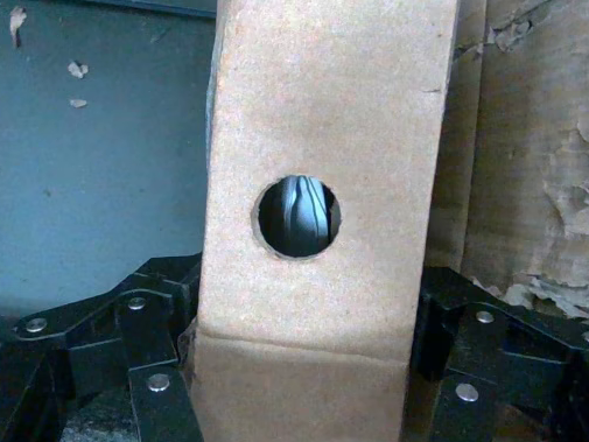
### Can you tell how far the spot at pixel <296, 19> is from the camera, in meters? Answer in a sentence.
The z-distance from the camera to the spot at pixel <296, 19> is 0.115 meters.

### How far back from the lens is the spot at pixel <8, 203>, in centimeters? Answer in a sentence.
The spot at pixel <8, 203> is at a depth of 25.9 centimeters.

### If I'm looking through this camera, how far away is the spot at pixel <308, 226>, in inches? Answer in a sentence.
The spot at pixel <308, 226> sits 4.7 inches from the camera.

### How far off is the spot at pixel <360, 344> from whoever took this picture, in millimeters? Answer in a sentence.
The spot at pixel <360, 344> lies at roughly 120 millimeters from the camera.

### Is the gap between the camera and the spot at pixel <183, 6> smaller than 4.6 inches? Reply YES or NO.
NO

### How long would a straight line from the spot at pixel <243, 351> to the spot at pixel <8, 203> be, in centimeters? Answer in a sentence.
A string stretched from the spot at pixel <243, 351> to the spot at pixel <8, 203> would measure 20.2 centimeters.

